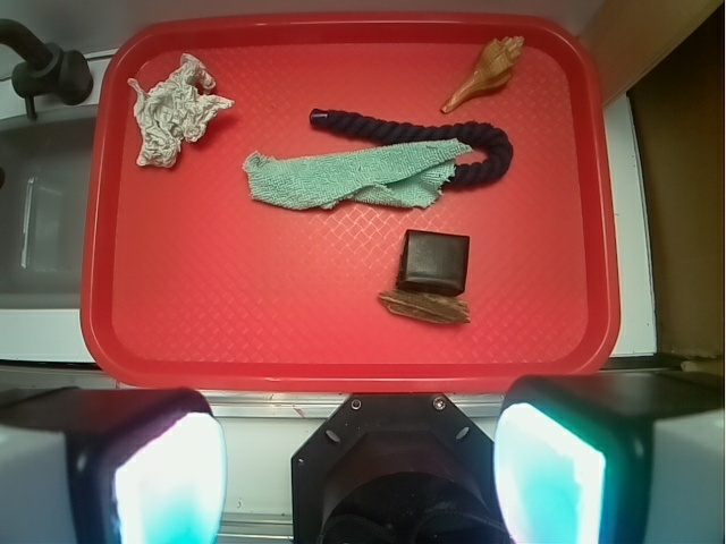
**Question:** Tell me if the red tray located at 339,330 is beyond 60 centimeters from the camera. Yes or no?
**Answer:** no

**Question:** For this image, determine the depth of the surface at 174,184. Report lengths in cm. No need to be exact. Tell me briefly.
**Answer:** 32 centimeters, roughly.

**Question:** Report the depth value at the surface at 238,515. Report lengths in cm. No need to be exact. Tell me briefly.
**Answer:** Somewhere near 29 centimeters.

**Question:** i need the depth for the surface at 646,145
Report lengths in cm. No need to be exact. Tell me briefly.
**Answer:** Roughly 30 centimeters.

**Question:** distance camera the surface at 219,108
Report lengths in cm. No need to be exact. Tell me briefly.
**Answer:** 30 centimeters, roughly.

